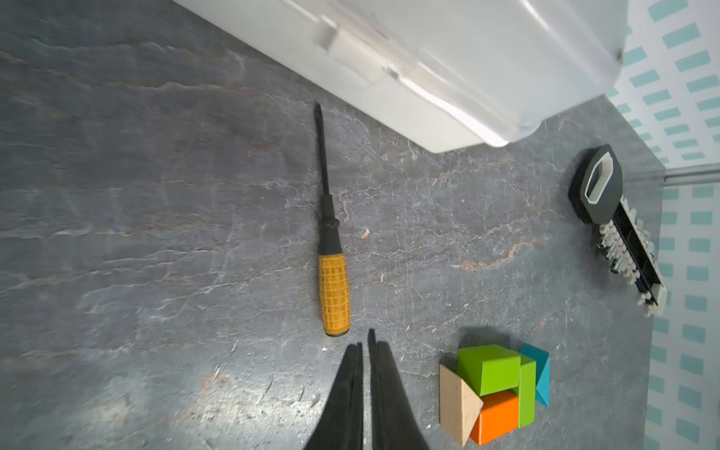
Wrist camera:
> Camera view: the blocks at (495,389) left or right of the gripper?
Right
